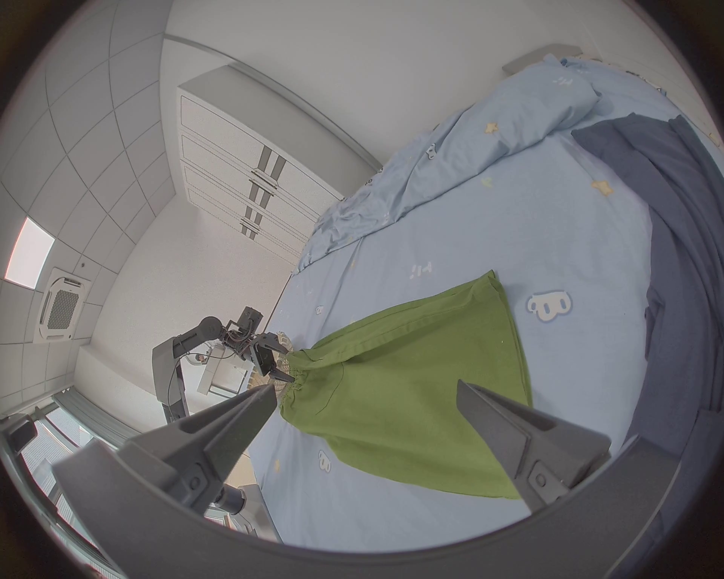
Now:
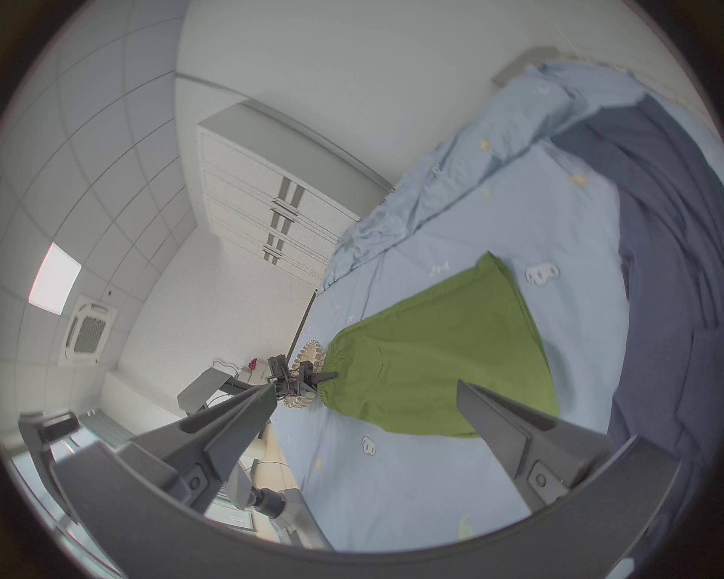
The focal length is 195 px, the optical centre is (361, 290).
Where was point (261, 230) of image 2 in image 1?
[239, 202]
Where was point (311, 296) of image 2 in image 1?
[288, 275]
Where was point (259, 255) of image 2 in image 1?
[237, 229]
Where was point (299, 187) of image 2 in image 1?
[280, 158]
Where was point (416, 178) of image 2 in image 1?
[407, 159]
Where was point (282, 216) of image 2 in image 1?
[261, 188]
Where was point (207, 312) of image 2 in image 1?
[182, 285]
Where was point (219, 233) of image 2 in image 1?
[196, 203]
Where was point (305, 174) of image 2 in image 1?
[288, 145]
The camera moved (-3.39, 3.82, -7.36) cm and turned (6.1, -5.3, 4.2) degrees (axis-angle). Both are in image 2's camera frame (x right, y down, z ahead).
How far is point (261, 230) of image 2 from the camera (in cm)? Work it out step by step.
Same point in image 1: (239, 202)
Lens distortion: too large to triangulate
Estimated depth ≈ 189.8 cm
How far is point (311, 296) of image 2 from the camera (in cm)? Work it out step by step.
Same point in image 1: (288, 275)
Lens distortion: small
Without the rotation = (288, 275) rotated by (-6.1, 5.3, -4.2) degrees = (308, 300)
Shift in y = 300 − 296 = 4 px, too small to triangulate
Estimated depth ≈ 382.5 cm
